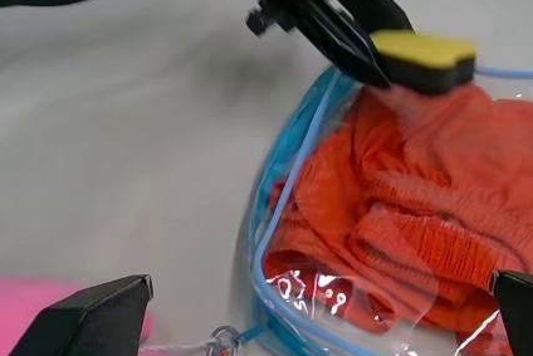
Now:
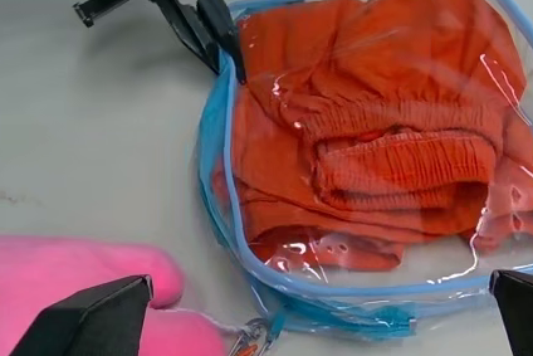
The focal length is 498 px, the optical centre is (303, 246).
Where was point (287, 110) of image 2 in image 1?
moved
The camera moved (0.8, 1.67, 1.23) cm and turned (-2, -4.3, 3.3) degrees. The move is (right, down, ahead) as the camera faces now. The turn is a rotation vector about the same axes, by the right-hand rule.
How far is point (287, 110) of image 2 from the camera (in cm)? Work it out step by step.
Match in image 1: it moved, so can't triangulate
Depth ≈ 27.0 cm
